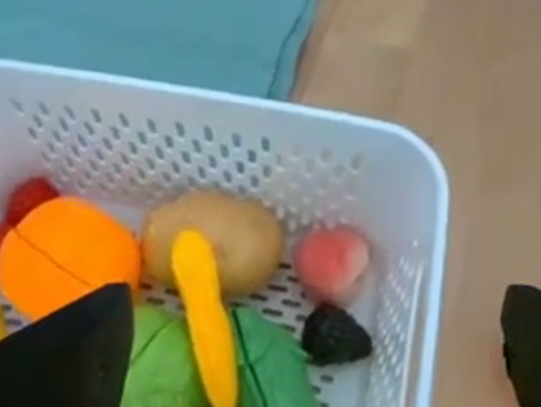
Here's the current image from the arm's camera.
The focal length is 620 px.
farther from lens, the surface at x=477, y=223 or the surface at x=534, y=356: the surface at x=477, y=223
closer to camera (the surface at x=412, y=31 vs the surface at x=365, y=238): the surface at x=365, y=238
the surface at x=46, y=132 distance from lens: 9.8 in
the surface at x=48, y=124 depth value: 9.6 in
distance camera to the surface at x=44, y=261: 8.7 in
